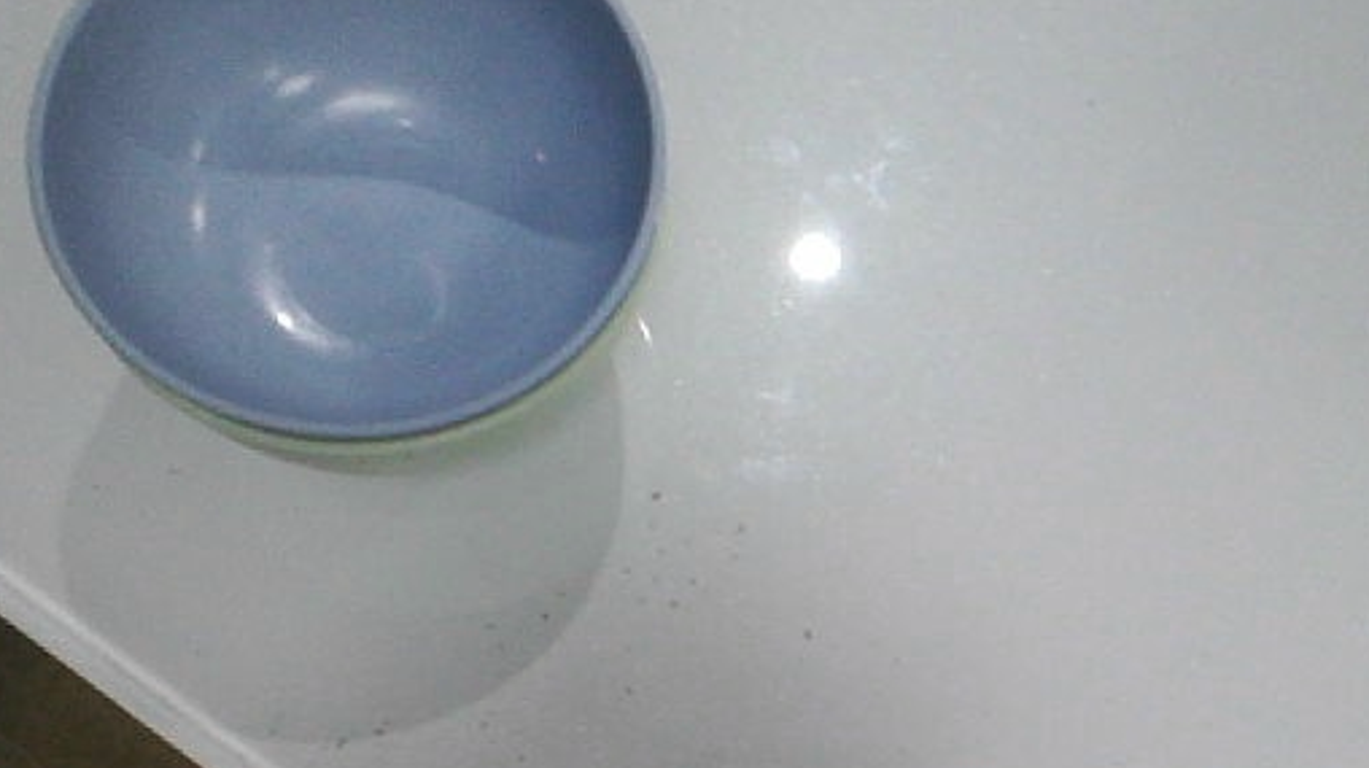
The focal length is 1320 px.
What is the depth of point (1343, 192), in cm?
38.4
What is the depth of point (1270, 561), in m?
0.35
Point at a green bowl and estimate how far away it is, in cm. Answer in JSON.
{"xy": [351, 243], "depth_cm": 34.7}
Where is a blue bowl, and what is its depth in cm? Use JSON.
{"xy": [348, 179], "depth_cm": 34.9}
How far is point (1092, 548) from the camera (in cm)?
34.5
